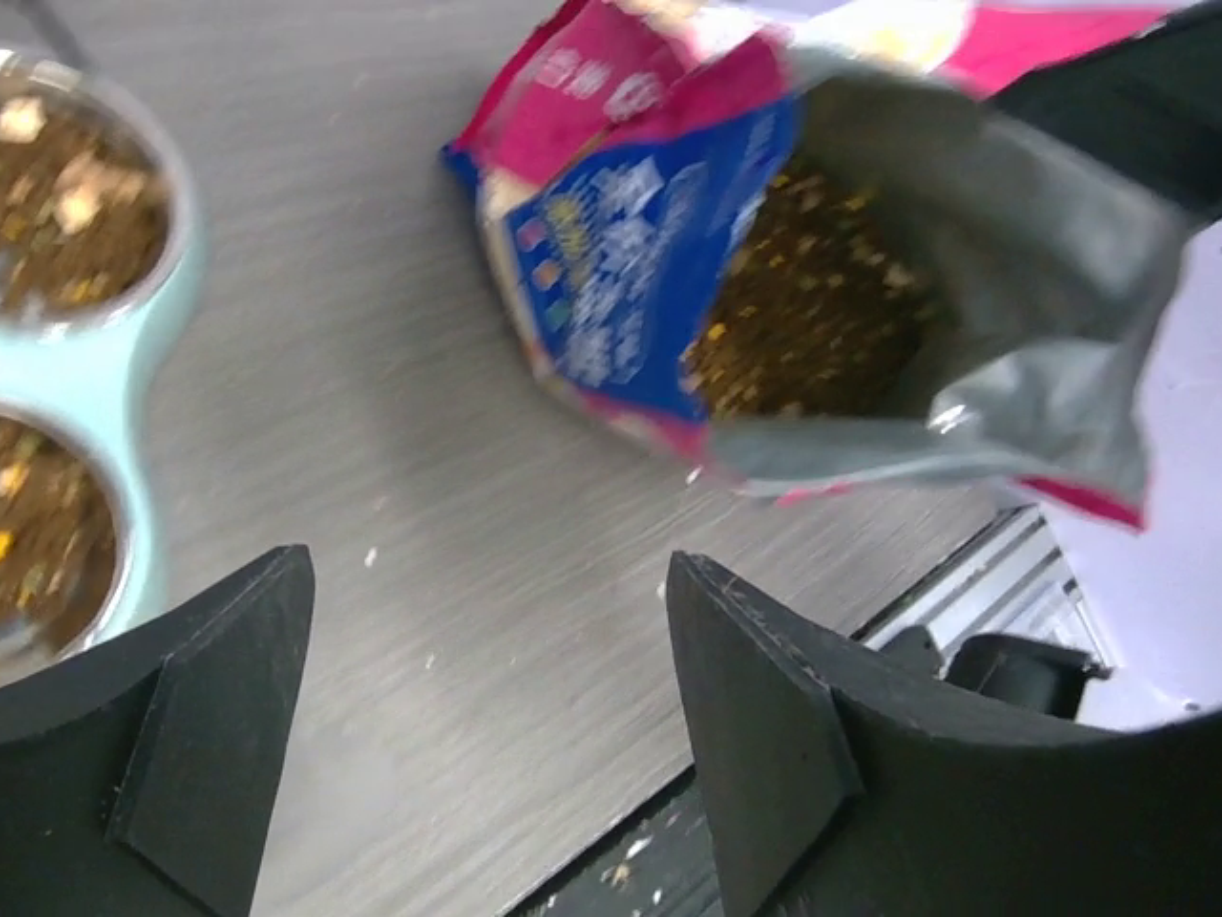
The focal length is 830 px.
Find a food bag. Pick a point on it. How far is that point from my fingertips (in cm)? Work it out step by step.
Where the fingertips would meet: pixel (484, 562), depth ≈ 14.9 cm
Food bag: pixel (938, 253), depth ≈ 40.5 cm
Forward = object depth - fingertip depth = 40.5 - 14.9 = 25.6 cm
Right of the fingertips ≈ 21.9 cm
Down from the fingertips ≈ -12.1 cm
Total distance = sqrt(forward^2 + right^2 + down^2) = sqrt(25.6^2 + 21.9^2 + (-12.1)^2) = 35.8 cm
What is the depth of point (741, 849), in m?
0.108
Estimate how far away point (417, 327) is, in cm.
47.8
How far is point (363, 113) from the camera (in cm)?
49.9
